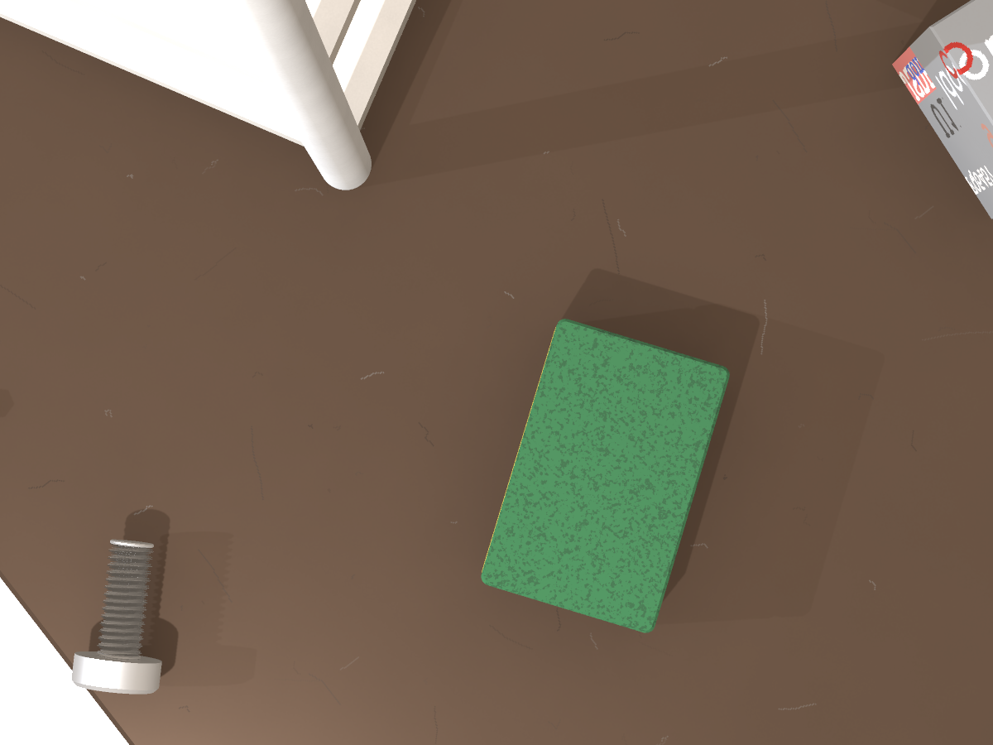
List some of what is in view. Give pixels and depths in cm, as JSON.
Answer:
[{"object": "sponge", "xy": [605, 475], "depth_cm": 78.2}]

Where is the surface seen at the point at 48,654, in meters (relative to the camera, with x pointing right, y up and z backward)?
(-0.280, -0.176, -1.432)

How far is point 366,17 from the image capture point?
812 millimetres

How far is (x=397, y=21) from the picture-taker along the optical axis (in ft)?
2.665

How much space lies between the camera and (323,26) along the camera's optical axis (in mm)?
676

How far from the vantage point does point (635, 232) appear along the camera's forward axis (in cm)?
82.2

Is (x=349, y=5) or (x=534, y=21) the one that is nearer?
(x=349, y=5)

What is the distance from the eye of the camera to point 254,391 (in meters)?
0.820

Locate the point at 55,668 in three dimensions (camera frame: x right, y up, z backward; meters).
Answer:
(-0.276, -0.185, -1.432)

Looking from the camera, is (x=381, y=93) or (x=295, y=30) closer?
(x=295, y=30)

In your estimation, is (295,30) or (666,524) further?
(666,524)

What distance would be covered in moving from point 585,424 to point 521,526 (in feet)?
0.134

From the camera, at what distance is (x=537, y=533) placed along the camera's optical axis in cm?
78.1

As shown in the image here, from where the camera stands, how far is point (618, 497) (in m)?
0.781

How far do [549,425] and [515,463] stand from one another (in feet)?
0.059

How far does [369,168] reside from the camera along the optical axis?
2.677 feet

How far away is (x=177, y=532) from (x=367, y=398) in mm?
83

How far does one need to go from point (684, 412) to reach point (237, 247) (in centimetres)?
17.3
